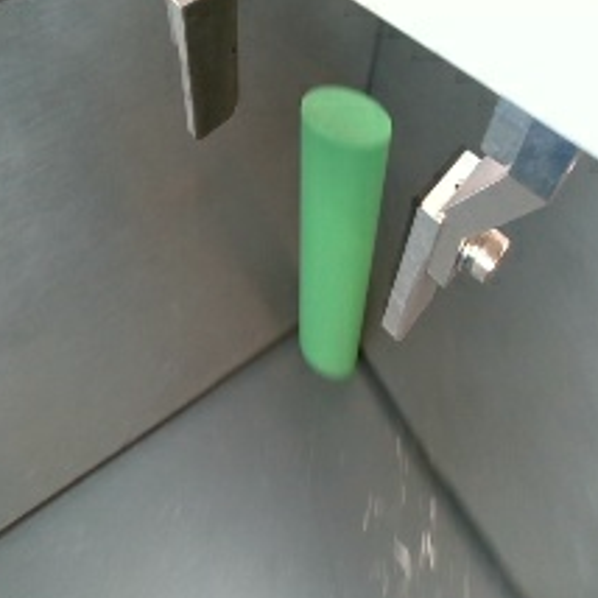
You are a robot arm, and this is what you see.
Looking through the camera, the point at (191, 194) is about twenty-eight centimetres away.
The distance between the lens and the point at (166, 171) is twenty-seven centimetres.
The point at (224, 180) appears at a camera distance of twenty-eight centimetres.
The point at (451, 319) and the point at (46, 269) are twenty-four centimetres apart.
